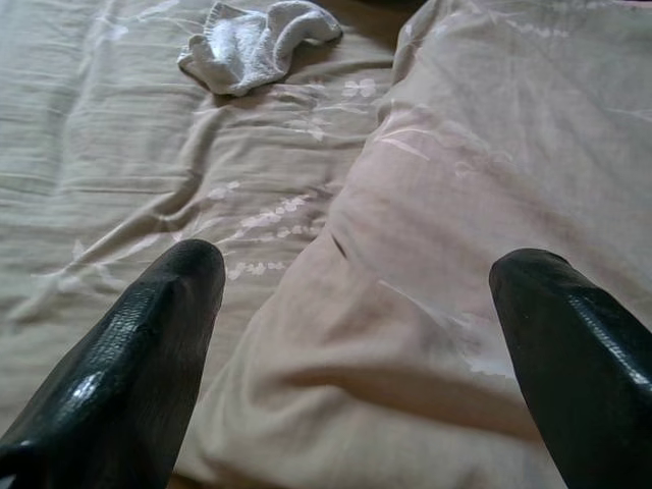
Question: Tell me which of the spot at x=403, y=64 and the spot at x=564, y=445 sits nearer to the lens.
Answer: the spot at x=564, y=445

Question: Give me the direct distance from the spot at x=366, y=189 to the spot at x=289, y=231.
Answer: 0.101 m

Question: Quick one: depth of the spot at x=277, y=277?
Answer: 0.316 m

